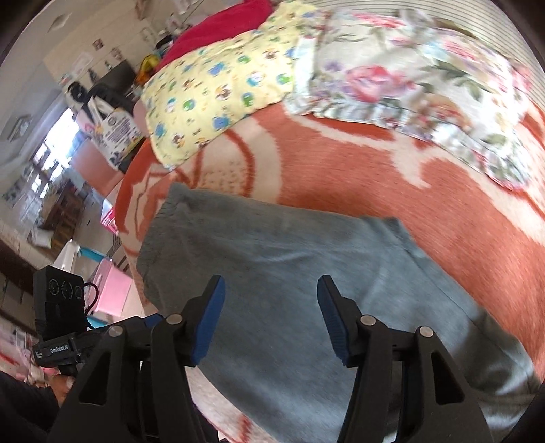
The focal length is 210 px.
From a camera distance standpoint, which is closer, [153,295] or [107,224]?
[153,295]

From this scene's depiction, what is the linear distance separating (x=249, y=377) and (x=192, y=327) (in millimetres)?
135

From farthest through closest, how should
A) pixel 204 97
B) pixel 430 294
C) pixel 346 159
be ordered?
pixel 204 97 → pixel 346 159 → pixel 430 294

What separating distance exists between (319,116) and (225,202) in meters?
0.212

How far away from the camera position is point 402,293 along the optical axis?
0.455 ft

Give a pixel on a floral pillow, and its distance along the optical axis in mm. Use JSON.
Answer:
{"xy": [408, 81], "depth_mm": 195}

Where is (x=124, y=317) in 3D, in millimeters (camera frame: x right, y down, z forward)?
(-994, 628, 1076)

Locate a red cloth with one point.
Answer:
(221, 24)

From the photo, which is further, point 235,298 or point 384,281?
point 235,298

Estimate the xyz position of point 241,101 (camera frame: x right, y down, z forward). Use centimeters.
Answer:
(-5.2, -22.4, 33.0)

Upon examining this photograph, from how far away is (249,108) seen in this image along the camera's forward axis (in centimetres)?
34.5

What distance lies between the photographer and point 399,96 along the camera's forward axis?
218mm

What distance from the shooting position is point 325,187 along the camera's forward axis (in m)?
0.250

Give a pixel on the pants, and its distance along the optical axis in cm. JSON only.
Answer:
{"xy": [290, 272], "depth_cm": 18.3}

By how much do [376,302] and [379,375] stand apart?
11.2 cm

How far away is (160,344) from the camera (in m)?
0.058

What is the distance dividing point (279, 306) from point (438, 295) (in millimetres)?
146

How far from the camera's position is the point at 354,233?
173 millimetres

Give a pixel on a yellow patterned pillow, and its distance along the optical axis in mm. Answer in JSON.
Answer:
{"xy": [218, 89], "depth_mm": 316}

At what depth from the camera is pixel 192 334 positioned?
0.070m

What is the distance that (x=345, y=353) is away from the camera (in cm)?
6.6
